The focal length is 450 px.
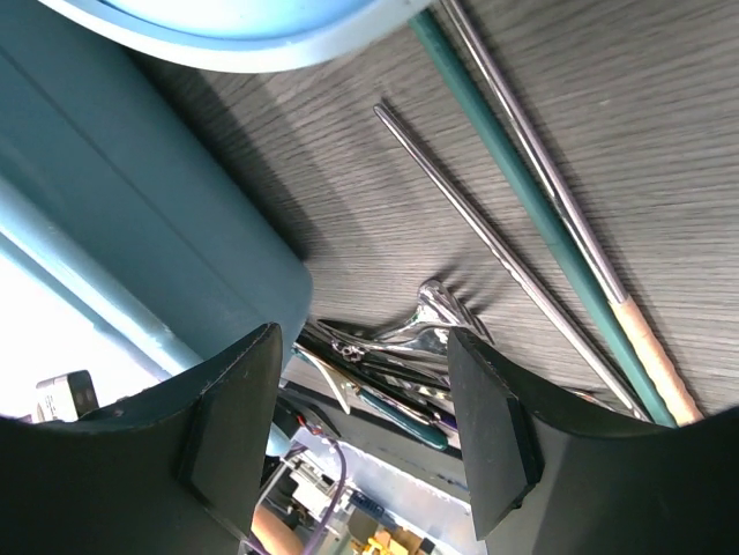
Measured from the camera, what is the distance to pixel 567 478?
0.059 metres

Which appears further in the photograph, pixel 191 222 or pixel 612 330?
pixel 191 222

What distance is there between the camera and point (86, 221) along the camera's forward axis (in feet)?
0.482

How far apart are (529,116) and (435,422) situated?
0.248 meters

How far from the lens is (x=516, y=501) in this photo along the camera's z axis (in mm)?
78

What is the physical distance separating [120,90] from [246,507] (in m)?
0.162

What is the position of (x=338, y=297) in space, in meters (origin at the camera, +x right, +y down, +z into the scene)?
(-0.020, 0.012, 0.274)

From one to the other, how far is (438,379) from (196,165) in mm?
168

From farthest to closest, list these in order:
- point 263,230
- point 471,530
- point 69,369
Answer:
1. point 69,369
2. point 471,530
3. point 263,230

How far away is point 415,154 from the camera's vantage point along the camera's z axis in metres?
0.143

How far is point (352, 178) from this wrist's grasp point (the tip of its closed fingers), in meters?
0.064

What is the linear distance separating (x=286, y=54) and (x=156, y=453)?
0.072 metres

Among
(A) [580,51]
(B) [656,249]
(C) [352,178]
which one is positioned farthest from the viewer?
(C) [352,178]

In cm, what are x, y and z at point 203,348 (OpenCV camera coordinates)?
(-6.3, 2.7, 16.9)

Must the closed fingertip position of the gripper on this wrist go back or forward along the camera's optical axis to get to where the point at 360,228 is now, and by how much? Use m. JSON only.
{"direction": "forward", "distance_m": 0.052}

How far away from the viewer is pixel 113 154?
0.165 m

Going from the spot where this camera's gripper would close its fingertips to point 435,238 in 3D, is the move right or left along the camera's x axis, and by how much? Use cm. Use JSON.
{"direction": "right", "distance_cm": 2.8}

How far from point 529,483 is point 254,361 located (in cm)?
6.9

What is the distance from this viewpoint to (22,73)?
0.483 ft

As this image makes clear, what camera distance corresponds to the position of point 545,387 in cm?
9.0

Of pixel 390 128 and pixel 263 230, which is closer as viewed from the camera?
pixel 390 128

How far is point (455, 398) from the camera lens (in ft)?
0.434

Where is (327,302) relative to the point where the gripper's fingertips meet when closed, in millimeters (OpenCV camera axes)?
(-25, -2, 140)

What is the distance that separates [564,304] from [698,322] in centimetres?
4.0

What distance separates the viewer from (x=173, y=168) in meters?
0.187

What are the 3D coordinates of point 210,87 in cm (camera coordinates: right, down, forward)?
(-6.8, -8.0, 18.9)

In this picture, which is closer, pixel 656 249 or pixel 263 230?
pixel 656 249
